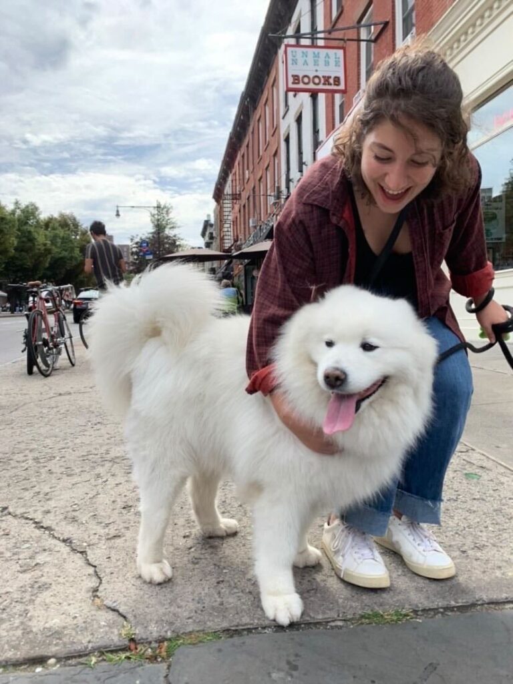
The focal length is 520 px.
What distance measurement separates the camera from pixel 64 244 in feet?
180

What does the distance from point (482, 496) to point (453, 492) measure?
135 millimetres

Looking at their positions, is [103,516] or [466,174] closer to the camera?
[466,174]

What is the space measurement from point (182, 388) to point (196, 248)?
1586cm

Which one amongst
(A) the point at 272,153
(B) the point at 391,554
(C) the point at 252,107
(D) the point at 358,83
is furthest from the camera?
(C) the point at 252,107

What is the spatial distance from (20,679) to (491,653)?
1300mm

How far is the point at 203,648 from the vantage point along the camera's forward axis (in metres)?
1.50

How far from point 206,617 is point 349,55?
1499 cm

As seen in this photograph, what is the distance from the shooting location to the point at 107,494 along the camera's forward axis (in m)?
2.68

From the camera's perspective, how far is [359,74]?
531 inches

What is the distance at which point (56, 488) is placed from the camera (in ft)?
9.05

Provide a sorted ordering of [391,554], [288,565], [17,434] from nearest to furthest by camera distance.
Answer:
1. [288,565]
2. [391,554]
3. [17,434]

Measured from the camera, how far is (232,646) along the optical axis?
59.7 inches

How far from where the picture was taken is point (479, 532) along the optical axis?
221cm

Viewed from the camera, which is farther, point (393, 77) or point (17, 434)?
point (17, 434)

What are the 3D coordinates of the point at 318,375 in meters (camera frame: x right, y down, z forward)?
(0.19, 0.10, 1.56)

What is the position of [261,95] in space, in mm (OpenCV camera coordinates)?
(256, -12571, 26531)

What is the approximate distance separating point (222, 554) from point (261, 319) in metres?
1.00

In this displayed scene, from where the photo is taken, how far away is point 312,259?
73.2 inches

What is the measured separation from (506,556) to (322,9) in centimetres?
1797

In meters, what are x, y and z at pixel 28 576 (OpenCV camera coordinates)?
(-0.83, 0.85, 1.89)

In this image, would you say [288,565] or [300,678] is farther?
[288,565]

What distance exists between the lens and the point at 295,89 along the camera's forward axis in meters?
11.1
